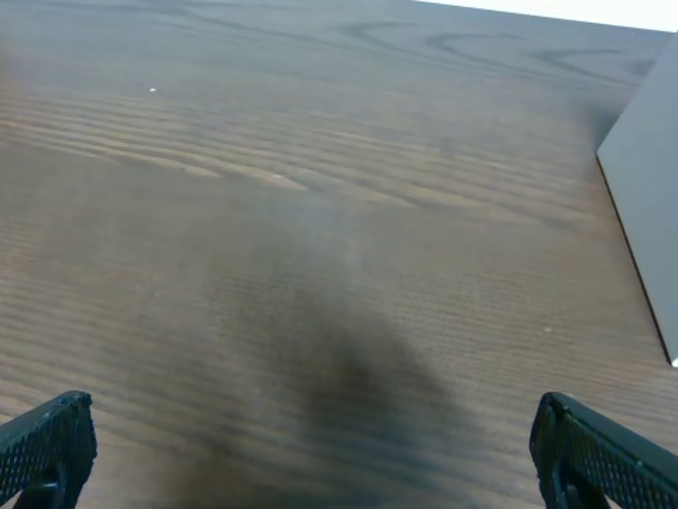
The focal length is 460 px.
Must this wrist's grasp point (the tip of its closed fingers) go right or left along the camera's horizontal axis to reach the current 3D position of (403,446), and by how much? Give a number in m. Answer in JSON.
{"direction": "right", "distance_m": 0.036}

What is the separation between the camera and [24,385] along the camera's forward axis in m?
0.207

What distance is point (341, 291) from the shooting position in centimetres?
26.2

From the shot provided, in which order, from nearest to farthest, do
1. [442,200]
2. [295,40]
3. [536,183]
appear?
[442,200]
[536,183]
[295,40]

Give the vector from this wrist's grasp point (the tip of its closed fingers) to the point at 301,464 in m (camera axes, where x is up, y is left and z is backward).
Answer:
(-0.058, 0.009, -0.106)

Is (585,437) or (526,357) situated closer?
(585,437)

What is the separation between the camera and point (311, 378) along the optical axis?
22.7 cm

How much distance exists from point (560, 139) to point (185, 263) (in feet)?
1.013

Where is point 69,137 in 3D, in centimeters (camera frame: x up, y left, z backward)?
(8.6, 19.9, -32.4)

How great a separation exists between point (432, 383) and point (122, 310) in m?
0.167

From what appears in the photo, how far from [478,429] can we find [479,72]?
34.3 centimetres

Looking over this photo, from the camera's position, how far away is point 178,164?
0.317 m

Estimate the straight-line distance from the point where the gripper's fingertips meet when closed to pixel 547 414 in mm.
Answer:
51

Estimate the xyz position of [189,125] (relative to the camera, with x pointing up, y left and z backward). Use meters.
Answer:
(0.100, 0.116, -0.347)

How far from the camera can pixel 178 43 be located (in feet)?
1.404

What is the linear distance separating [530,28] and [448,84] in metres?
0.171

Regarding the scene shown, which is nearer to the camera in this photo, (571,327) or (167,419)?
(167,419)

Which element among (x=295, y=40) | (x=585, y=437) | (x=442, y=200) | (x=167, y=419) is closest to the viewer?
(x=585, y=437)

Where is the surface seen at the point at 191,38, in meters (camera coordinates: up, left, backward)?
(0.210, 0.144, -0.436)

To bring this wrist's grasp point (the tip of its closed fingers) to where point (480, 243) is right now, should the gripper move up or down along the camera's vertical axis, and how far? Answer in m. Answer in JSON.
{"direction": "up", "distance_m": 0.041}

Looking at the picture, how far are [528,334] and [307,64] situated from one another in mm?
306

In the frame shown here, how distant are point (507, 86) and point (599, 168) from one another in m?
0.119

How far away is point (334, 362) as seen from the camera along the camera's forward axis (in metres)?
0.233

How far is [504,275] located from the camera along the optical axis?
0.929 feet

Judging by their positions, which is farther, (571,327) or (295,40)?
(295,40)

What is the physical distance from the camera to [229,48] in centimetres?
42.8

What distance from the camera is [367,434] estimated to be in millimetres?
212
